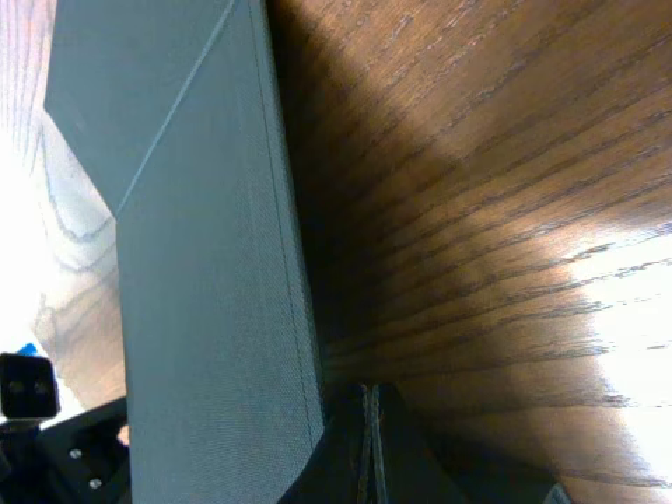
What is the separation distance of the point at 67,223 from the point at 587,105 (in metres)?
0.38

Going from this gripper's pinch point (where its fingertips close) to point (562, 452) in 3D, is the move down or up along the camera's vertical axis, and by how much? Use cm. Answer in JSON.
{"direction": "down", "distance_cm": 2.3}

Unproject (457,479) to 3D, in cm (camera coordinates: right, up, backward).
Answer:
(4.3, -8.1, -15.9)

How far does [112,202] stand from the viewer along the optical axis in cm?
26.8

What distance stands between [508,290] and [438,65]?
0.06m

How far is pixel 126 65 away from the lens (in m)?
0.19

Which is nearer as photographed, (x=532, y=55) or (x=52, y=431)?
(x=532, y=55)

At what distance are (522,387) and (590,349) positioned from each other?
0.083 feet

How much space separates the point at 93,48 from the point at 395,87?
0.539 ft

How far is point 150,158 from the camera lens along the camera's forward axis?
0.676ft

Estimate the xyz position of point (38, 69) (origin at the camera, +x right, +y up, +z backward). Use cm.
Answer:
(-16.4, 10.1, -26.1)

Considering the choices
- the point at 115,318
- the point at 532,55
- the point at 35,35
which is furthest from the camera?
the point at 115,318

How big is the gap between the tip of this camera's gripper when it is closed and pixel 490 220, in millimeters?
54

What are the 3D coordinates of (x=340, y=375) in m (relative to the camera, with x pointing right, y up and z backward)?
(0.002, -0.051, -0.188)

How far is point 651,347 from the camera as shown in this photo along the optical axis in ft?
0.31

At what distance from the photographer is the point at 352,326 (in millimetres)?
167

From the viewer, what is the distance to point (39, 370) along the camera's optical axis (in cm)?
31.1

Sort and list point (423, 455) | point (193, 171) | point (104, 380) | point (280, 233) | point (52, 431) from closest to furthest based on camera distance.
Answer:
point (423, 455) < point (280, 233) < point (193, 171) < point (52, 431) < point (104, 380)

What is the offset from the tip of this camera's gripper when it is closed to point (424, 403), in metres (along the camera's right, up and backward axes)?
(0.025, -0.019, -0.062)

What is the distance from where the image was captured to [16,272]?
65.0 centimetres

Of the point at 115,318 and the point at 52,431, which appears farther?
the point at 115,318

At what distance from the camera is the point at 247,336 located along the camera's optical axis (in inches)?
5.36

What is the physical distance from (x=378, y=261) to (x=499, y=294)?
4.0cm

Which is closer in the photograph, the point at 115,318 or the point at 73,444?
the point at 73,444

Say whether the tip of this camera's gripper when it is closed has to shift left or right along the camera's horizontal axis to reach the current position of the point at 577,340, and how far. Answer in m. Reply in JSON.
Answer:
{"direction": "right", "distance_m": 0.052}

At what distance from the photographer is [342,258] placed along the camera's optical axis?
0.15 metres

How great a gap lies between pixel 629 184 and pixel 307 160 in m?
0.09
